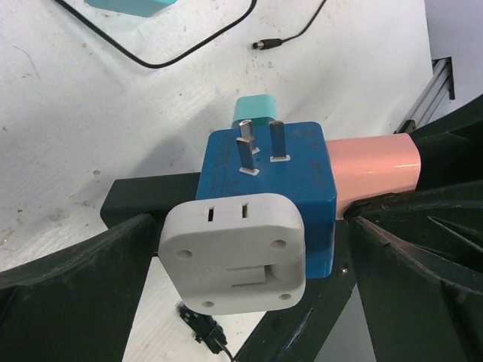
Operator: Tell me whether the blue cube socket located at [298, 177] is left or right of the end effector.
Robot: Right
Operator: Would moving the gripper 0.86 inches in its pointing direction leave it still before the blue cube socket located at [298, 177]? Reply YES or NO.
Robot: NO
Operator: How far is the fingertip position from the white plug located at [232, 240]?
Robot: 3.3 centimeters
